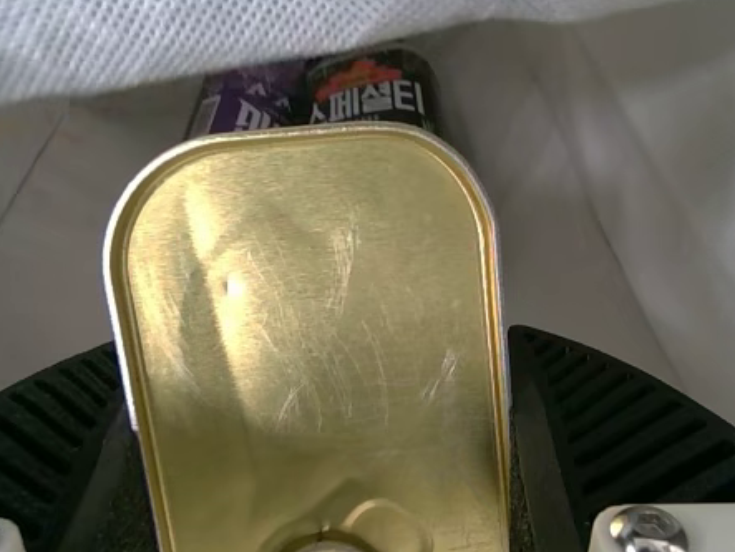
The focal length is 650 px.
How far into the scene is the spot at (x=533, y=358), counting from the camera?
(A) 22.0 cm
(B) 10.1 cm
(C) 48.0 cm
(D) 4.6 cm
(B)
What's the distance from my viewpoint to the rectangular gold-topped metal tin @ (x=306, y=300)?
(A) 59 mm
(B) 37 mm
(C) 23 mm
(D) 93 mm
(D)
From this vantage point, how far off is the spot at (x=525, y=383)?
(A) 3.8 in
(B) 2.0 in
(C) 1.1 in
(A)
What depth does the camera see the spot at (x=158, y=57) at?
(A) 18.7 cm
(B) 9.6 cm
(B)
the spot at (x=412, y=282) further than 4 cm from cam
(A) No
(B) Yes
(B)
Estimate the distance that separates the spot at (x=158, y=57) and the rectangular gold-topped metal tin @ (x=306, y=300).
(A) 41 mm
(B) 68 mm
(A)
